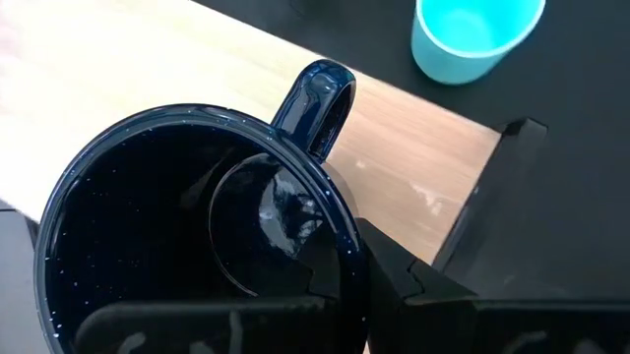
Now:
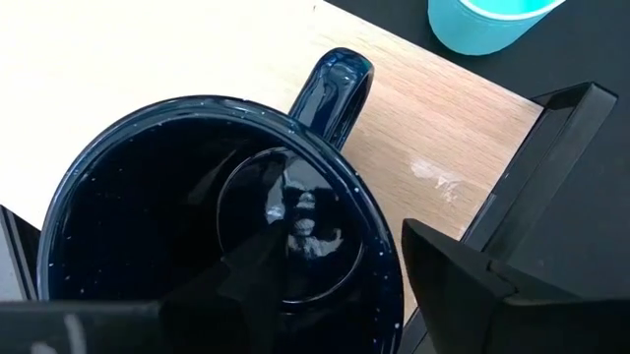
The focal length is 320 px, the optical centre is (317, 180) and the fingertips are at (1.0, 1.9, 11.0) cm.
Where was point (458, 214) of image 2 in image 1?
[439, 225]
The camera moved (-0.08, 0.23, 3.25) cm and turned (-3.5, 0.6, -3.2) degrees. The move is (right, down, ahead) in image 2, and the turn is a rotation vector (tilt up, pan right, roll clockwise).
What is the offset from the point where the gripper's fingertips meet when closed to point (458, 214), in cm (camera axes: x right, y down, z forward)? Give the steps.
In image 1: (439, 225)
Lens distortion: small
Without the rotation = (439, 225) rotated by (3.5, -0.6, 3.2) degrees = (432, 212)
Shift in x = 432 - 458 = -26 px
Pixels from centre = 432 - 317 = 115 px
Depth = (focal length * move right - pixels from centre * move ahead) / shift = (320 * (-0.08) - 115 * 3.25) / (-26) = (-25.6 - 373.75) / (-26) = -399.35 / (-26) = 15.4 cm
Right of the camera = (x - centre x) * depth / focal length = (458 - 317) * 15.4 / 320 = 6.8 cm
Down from the camera = (y - centre y) * depth / focal length = (214 - 180) * 15.4 / 320 = 1.6 cm
From the fingertips = (right, down, depth) - fingertips = (6.8, 1.6, 15.4) - (1.0, 1.9, 11.0) = (5.8, -0.3, 4.4) cm
Is that point where the fingertips would close? no
